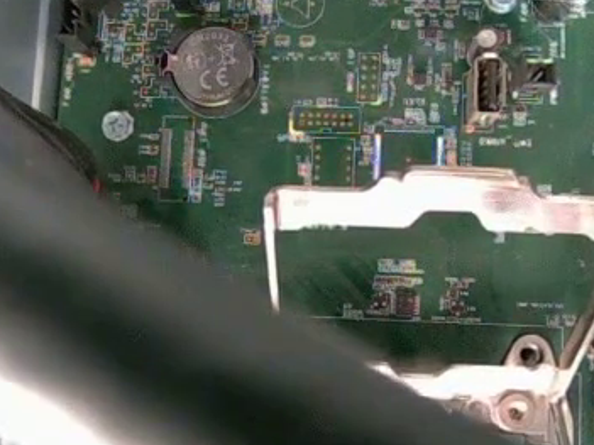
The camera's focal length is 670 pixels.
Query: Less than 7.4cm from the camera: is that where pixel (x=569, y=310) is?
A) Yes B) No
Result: B) No
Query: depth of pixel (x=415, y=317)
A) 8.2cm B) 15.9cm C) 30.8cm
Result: B) 15.9cm
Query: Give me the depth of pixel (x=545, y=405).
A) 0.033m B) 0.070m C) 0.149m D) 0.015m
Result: C) 0.149m
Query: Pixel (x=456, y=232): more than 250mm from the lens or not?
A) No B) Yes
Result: A) No
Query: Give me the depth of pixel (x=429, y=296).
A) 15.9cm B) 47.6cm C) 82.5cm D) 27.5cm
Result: A) 15.9cm
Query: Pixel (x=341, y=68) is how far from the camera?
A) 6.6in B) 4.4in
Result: A) 6.6in
